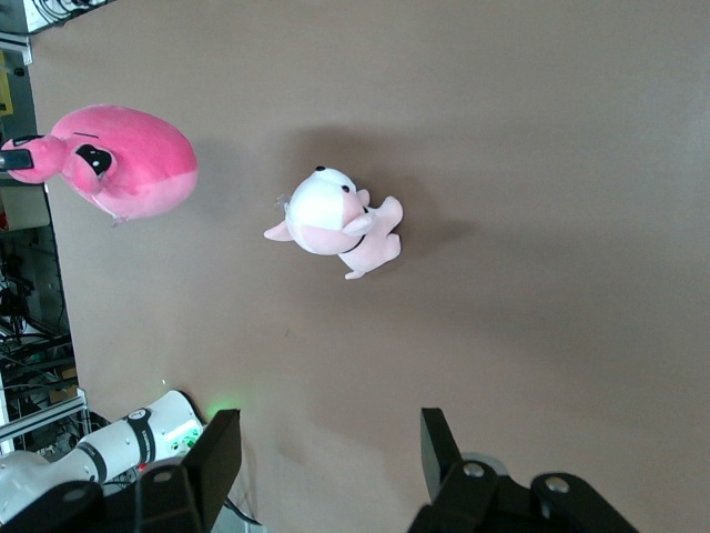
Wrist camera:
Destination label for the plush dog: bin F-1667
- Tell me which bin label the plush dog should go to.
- The plush dog should go to bin F-1667.
- Need to know the nearer one: the toy located at <128, 161> or pixel <199, 22>.
- The toy located at <128, 161>.
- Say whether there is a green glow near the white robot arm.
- Yes, there is.
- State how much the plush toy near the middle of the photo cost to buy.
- Can't tell from a photo.
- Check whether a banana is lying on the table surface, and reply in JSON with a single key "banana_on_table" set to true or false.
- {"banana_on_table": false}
